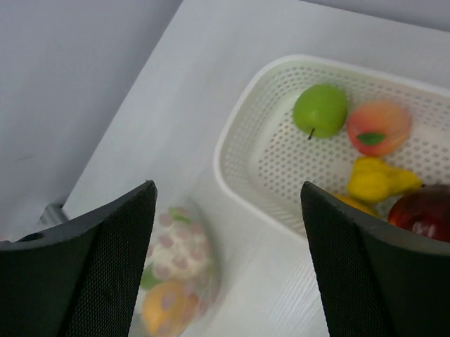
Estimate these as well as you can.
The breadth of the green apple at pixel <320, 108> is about 0.078 meters.
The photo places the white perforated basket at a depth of 0.479 meters.
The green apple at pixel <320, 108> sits 0.400 meters from the camera.
